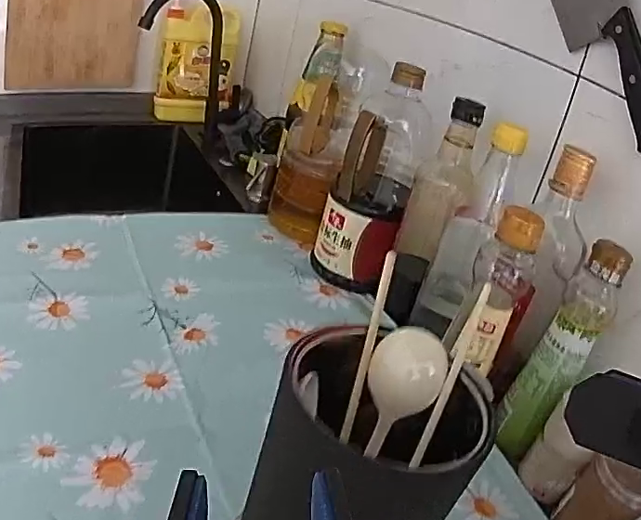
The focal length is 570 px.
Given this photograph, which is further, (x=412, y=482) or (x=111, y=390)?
(x=111, y=390)

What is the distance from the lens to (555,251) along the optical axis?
446 mm

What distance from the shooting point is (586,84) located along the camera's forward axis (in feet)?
1.523

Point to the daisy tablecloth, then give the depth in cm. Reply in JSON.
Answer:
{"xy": [75, 375], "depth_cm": 43.9}

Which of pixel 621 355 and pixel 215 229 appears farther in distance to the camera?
pixel 215 229

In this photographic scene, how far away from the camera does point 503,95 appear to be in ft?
1.828

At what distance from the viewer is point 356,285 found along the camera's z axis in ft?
2.154

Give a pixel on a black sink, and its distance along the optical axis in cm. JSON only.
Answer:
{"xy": [112, 171], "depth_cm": 106.0}

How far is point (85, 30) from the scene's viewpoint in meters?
0.958

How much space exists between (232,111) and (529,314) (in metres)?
0.742

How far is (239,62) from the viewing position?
1138 millimetres

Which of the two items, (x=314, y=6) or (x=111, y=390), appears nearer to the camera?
(x=111, y=390)

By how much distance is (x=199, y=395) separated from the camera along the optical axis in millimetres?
456

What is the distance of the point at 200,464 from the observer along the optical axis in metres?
0.393

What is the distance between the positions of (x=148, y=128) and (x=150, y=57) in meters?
0.151

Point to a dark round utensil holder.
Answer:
(362, 513)

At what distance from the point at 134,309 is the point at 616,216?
45.1 cm

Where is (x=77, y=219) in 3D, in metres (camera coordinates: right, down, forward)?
(-0.297, -0.056, 0.666)

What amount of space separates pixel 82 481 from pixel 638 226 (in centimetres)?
47.3

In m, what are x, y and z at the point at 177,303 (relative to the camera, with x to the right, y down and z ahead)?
(-0.142, 0.042, 0.562)
